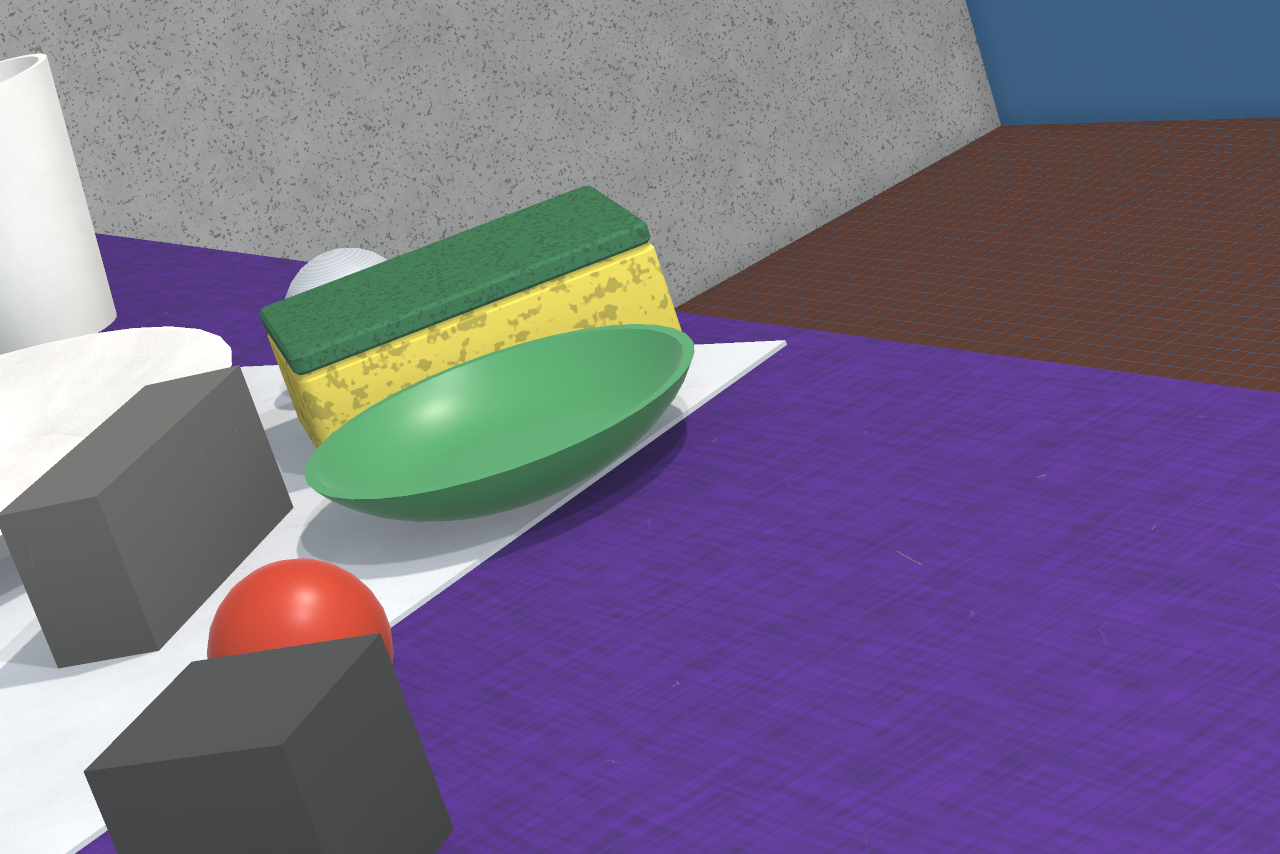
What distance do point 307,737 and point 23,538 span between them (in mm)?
210

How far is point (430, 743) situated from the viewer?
2.032 ft

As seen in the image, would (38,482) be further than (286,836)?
Yes

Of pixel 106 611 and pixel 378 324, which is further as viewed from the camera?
pixel 378 324

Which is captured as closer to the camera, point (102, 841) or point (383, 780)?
point (383, 780)

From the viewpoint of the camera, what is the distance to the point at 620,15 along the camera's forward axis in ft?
13.927

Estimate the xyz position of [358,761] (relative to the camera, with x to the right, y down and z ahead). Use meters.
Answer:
(-0.052, 0.062, 0.548)

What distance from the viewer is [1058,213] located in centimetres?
417.5

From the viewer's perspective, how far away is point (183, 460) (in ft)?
2.458

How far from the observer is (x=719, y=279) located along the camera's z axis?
438.6cm

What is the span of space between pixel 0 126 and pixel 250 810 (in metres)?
0.547

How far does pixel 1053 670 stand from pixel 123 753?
17.4cm

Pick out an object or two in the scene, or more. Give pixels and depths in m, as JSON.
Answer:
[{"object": "sponge", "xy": [464, 303], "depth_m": 0.803}, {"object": "bowl", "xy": [504, 425], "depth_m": 0.790}]

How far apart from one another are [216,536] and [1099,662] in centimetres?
28.1

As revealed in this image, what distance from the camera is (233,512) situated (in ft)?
2.517

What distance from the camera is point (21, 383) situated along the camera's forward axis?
0.967 meters

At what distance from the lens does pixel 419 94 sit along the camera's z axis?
4043mm

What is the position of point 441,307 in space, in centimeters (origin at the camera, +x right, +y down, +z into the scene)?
(-5.4, -3.2, 80.2)
